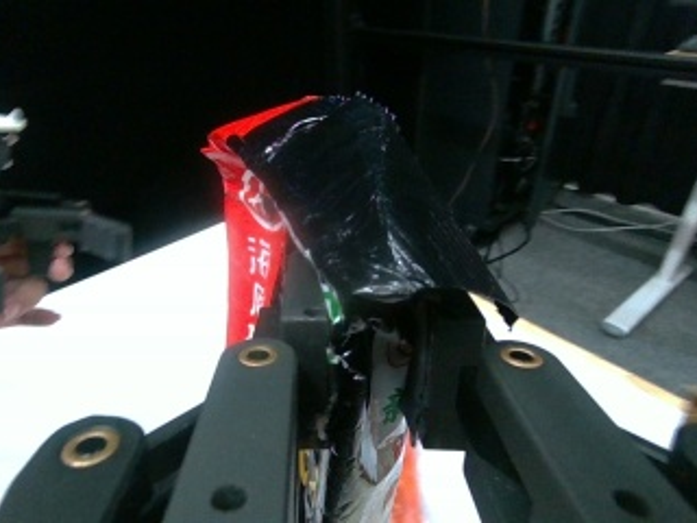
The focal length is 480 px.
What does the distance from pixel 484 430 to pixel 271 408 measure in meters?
0.035

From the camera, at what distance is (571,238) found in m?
1.901

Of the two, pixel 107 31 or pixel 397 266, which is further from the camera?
pixel 107 31

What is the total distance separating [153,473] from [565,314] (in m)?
1.640

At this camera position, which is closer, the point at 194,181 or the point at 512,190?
the point at 194,181

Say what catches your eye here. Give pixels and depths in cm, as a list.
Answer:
- crumpled foil [349,208]: 9.0 cm

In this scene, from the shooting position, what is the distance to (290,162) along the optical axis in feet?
0.337

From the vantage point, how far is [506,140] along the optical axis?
5.655 ft

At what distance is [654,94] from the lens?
5.991 ft

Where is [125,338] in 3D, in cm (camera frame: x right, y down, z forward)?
(-25.5, 8.8, 52.2)

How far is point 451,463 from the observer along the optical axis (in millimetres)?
399

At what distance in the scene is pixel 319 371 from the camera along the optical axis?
7.8 cm

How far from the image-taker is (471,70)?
1.411 meters

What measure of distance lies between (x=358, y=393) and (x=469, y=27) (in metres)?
1.421

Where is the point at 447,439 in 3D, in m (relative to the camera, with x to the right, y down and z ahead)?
(0.017, 0.030, 0.082)

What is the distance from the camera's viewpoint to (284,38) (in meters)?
1.392

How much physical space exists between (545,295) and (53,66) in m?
1.549

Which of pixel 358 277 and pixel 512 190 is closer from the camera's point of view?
pixel 358 277
